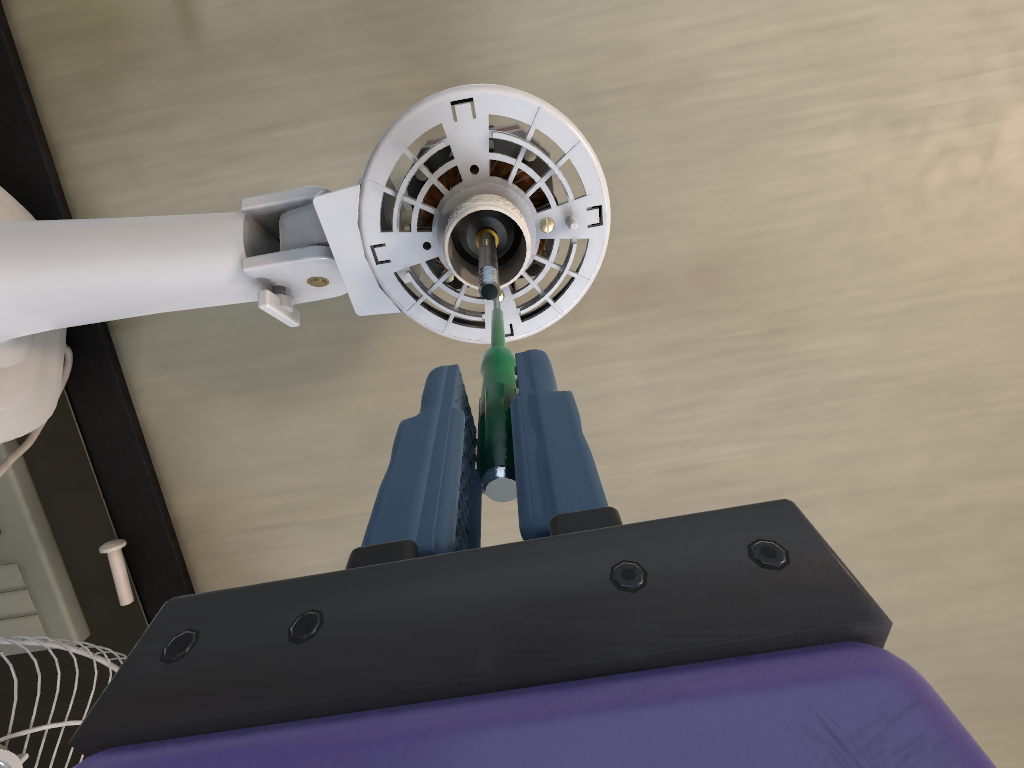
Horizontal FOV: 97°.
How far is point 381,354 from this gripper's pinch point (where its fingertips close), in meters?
0.26

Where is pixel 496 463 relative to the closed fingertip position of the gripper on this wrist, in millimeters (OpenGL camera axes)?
(1, -19, 26)

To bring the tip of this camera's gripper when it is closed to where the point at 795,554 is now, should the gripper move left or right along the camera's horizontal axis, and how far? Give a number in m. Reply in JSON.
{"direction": "right", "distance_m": 0.041}

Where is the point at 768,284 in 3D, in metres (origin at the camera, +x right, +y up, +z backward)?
(0.211, 0.082, -0.371)

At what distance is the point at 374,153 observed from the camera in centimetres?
20.3

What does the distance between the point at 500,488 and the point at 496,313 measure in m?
0.11

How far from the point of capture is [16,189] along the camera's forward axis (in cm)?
35.8

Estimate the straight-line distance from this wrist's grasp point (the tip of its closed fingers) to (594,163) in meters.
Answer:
0.13

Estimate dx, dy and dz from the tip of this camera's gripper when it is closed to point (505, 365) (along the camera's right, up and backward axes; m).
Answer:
(0.003, 0.010, -0.017)

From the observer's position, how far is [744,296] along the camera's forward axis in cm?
37.3

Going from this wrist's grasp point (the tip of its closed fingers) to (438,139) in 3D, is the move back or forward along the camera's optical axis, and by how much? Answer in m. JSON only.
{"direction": "forward", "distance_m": 0.109}

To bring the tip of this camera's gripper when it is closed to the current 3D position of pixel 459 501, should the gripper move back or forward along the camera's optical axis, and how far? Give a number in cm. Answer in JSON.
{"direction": "back", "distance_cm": 4.5}

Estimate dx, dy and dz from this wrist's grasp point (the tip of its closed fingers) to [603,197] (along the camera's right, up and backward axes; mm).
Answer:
(50, 94, -65)

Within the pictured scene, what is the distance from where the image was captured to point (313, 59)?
0.34 m

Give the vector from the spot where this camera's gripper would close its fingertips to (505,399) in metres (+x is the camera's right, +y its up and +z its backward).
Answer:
(0.004, -0.002, 0.003)

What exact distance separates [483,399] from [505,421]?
0.02 meters

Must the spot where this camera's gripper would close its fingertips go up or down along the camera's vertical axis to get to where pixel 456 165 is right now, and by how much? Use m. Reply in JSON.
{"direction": "up", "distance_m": 0.105}

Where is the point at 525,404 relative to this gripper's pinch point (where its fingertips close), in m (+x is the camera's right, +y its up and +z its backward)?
(0.009, -0.002, 0.036)

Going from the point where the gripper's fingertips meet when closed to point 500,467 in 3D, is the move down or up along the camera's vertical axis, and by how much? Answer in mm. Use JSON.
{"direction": "down", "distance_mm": 20}
